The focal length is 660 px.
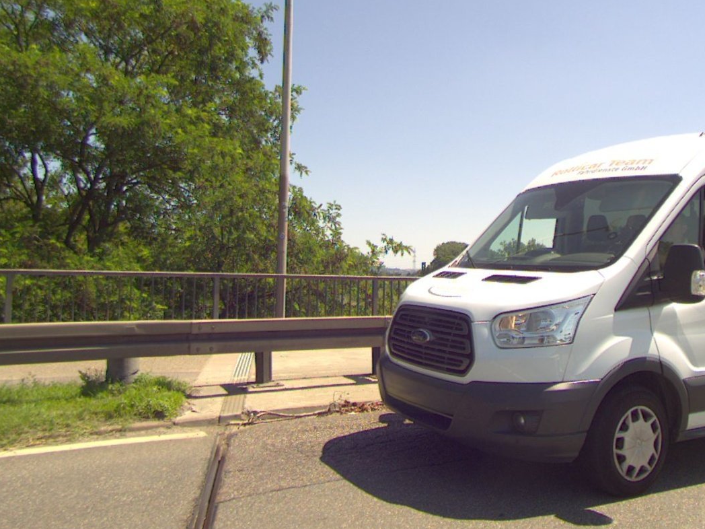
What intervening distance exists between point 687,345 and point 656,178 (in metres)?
1.33

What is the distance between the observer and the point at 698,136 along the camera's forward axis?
560 centimetres

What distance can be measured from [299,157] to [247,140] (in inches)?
79.2

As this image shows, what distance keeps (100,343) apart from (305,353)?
9.42ft

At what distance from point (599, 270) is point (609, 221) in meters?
2.14

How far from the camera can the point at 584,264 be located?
4632mm

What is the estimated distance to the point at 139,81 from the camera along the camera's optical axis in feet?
32.5

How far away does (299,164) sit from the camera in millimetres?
15134

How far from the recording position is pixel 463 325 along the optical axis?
488 cm

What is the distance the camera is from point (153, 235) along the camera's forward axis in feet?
33.9

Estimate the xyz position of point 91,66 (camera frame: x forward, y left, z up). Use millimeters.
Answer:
(10724, 4203, 3064)

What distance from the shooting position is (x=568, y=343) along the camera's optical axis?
413 centimetres

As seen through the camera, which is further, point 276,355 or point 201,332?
point 276,355

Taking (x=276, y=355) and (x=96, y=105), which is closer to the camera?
(x=276, y=355)

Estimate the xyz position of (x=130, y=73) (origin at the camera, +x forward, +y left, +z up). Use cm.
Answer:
(1012, 339, 281)

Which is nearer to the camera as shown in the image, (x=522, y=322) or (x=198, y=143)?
(x=522, y=322)

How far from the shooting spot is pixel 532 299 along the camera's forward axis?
437 cm

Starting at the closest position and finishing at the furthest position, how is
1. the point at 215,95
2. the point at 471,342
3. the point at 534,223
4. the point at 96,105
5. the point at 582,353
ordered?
the point at 582,353
the point at 471,342
the point at 534,223
the point at 96,105
the point at 215,95

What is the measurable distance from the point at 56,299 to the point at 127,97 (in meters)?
4.67

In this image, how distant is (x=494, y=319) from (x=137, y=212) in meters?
9.07

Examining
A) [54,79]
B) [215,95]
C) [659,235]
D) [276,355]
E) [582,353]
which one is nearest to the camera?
[582,353]

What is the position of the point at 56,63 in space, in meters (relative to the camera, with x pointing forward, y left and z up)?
(10.00, 4.45, 2.90)

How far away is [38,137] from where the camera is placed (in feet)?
43.8
